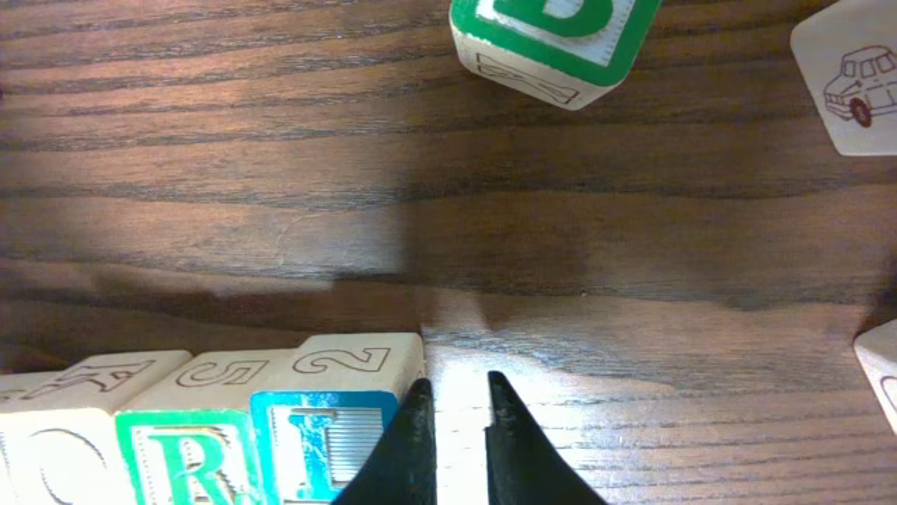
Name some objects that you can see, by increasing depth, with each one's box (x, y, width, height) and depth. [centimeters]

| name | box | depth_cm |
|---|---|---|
| white letter block | [450, 0, 210, 109] | 7.1 |
| white letter block | [252, 334, 173, 171] | 8.7 |
| white letter block | [116, 349, 180, 156] | 9.0 |
| white letter block | [0, 351, 191, 154] | 9.4 |
| white letter block | [855, 321, 42, 112] | 9.9 |

